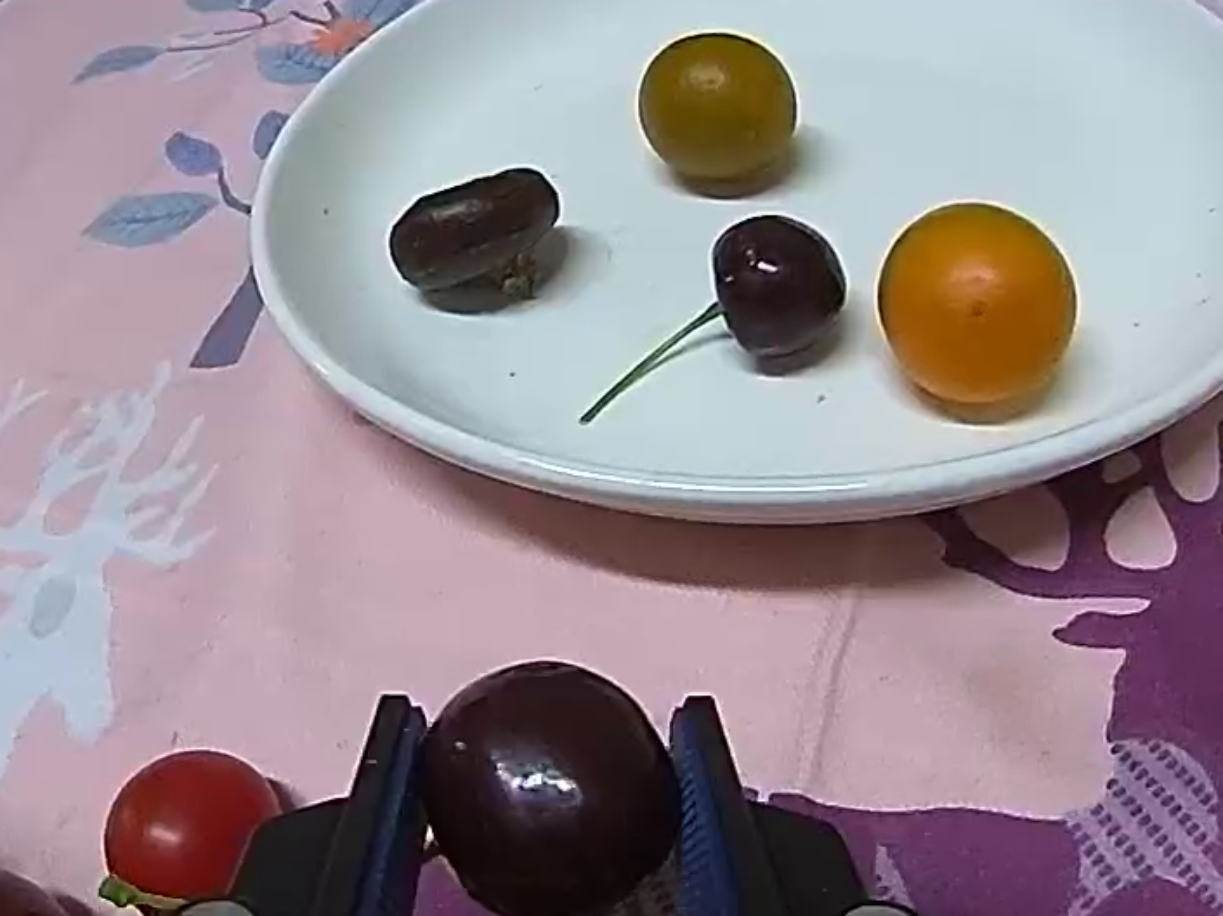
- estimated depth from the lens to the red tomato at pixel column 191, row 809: 16 centimetres
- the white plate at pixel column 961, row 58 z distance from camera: 28 centimetres
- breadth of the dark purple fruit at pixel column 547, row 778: 3 centimetres
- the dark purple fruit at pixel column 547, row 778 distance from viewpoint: 11 centimetres
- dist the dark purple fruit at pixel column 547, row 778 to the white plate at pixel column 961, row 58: 25 centimetres
